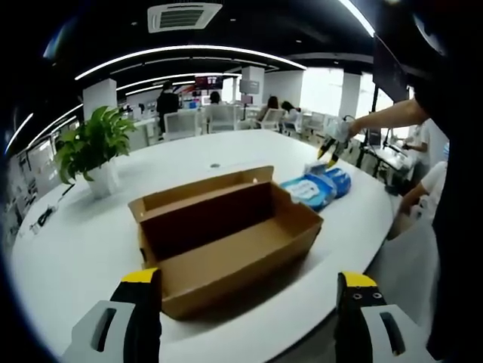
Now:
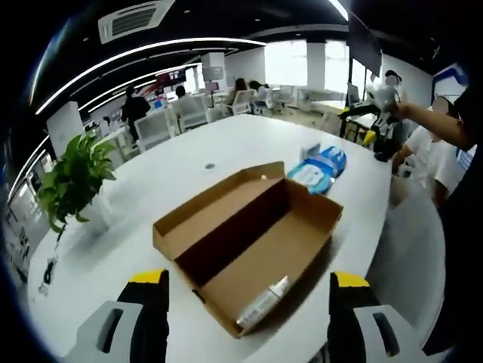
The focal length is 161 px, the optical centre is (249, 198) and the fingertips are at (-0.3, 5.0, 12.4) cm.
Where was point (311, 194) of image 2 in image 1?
[294, 203]
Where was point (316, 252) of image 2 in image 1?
[273, 255]
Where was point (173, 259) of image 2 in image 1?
[139, 222]
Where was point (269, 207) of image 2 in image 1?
[248, 206]
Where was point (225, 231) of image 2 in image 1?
[197, 214]
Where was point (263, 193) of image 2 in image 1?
[243, 189]
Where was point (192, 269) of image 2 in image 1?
[155, 237]
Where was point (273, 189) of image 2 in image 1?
[256, 189]
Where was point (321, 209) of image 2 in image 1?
[301, 219]
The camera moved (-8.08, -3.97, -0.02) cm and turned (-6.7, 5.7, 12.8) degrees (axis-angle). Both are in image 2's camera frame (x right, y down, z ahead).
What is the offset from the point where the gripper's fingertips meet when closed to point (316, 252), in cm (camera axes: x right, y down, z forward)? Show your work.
In image 1: (273, 255)
Lens distortion: too large to triangulate
Estimated depth ≈ 22.5 cm
Right of the camera ≈ 10.4 cm
Down from the camera ≈ 8.5 cm
Offset = (right, down, depth) − fingertips = (10.4, 8.5, 22.5) − (-0.3, 5.0, 12.4) = (10.7, 3.5, 10.1) cm
Is that point where the fingertips would close? no
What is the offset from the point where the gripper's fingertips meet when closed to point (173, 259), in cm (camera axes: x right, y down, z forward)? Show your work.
In image 1: (139, 222)
Lens distortion: too large to triangulate
Estimated depth ≈ 22.3 cm
Right of the camera ≈ -12.1 cm
Down from the camera ≈ 9.8 cm
Offset = (right, down, depth) − fingertips = (-12.1, 9.8, 22.3) − (-0.3, 5.0, 12.4) = (-11.8, 4.8, 9.9) cm
Is that point where the fingertips would close? no
